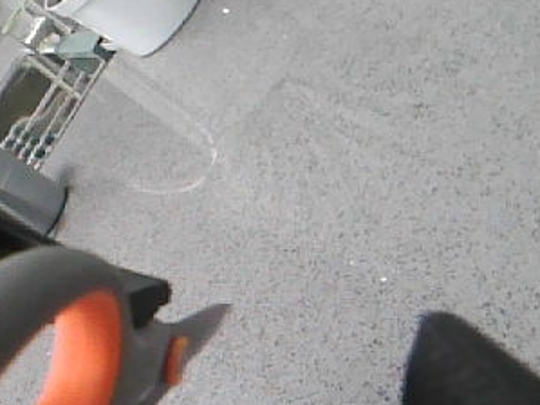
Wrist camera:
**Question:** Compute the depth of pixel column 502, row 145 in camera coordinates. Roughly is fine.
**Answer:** Roughly 52 cm.

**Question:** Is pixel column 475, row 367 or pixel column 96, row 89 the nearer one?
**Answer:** Pixel column 475, row 367.

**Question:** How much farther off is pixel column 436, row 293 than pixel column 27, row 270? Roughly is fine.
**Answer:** Roughly 40 cm.

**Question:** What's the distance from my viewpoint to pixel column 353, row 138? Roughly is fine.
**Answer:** Roughly 63 cm.

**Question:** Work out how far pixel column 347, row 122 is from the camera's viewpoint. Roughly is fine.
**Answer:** Roughly 65 cm.

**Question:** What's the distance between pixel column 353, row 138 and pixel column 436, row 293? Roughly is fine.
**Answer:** Roughly 17 cm.

